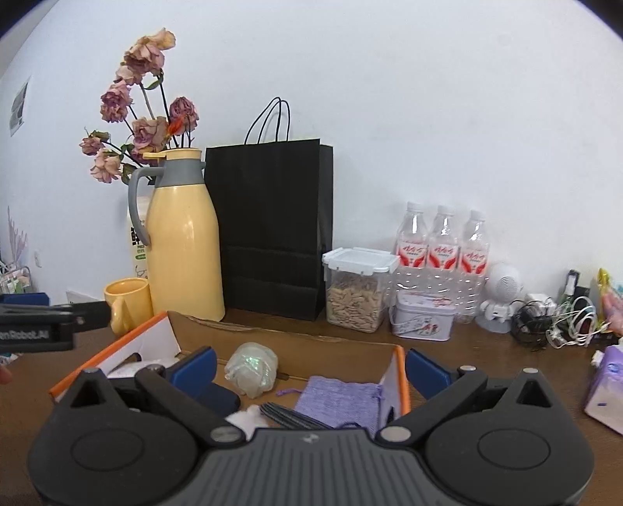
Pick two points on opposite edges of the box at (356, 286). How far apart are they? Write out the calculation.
Physical size: about 11.2 cm
Edge pixels: (324, 279), (388, 294)
Size in the image = sqrt((388 - 324)^2 + (294 - 279)^2) = 66 px
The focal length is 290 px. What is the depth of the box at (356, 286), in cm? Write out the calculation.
Depth = focal length * physical size / size in the image = 290 * 11.2 / 66 = 49.2 cm
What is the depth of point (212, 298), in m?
0.485
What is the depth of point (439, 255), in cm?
50.1
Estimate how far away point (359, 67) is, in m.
0.470
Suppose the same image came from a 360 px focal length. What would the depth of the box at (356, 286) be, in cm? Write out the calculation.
Depth = focal length * physical size / size in the image = 360 * 11.2 / 66 = 61.1 cm
